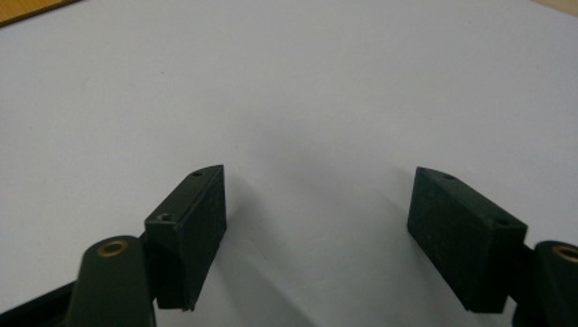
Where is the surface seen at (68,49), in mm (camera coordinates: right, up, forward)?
(-114, 59, 152)

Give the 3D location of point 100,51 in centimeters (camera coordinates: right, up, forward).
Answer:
(-9.7, 5.8, 15.2)

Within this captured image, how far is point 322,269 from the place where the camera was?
9.7 centimetres

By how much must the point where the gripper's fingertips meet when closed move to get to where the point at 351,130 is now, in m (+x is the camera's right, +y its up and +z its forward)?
(0.018, 0.021, 0.014)

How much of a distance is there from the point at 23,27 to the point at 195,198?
173 millimetres

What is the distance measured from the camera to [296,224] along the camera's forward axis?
0.105 m

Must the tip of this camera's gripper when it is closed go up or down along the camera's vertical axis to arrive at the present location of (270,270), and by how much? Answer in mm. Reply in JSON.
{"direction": "down", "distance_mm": 29}

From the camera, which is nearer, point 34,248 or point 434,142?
point 34,248

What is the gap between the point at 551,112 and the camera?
13.2cm

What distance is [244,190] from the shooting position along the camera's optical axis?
0.368 ft

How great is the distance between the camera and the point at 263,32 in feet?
0.526

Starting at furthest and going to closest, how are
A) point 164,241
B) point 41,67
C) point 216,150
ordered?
1. point 41,67
2. point 216,150
3. point 164,241

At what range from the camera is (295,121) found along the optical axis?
0.423ft

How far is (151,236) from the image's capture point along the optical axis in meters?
0.060

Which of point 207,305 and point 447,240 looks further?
point 207,305

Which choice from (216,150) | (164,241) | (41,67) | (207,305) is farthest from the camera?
(41,67)

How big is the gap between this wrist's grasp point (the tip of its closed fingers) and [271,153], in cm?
2.1

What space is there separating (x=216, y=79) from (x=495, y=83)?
0.134m

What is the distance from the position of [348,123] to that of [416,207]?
5.2 centimetres

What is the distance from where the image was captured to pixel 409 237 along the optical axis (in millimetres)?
103

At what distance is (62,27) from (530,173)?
0.781ft

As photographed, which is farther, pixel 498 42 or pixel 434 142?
pixel 498 42

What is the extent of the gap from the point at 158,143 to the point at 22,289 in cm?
6.4

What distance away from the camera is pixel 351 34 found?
0.160 metres

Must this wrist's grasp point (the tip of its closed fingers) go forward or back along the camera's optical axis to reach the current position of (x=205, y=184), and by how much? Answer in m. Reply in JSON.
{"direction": "back", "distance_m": 0.035}

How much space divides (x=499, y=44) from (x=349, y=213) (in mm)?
131

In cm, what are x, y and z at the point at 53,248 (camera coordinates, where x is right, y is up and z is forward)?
(-8.0, -2.9, 10.0)
